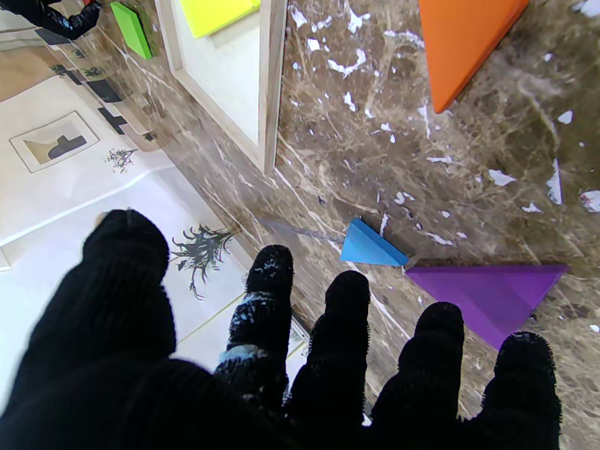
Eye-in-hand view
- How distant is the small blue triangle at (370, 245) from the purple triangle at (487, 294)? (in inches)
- The purple triangle at (487, 294) and the small blue triangle at (370, 245) sit about 3.2 in from each other.
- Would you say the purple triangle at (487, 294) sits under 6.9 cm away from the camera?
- no
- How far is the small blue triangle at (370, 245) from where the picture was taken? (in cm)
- Looking through the camera, the small blue triangle at (370, 245) is about 23.5 cm away.
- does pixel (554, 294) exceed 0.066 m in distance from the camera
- yes
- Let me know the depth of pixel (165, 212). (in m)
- In this image, the depth of pixel (165, 212) is roughly 0.549 m.
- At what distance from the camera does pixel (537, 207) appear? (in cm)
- The estimated depth of pixel (537, 207) from the camera is 13.9 cm.
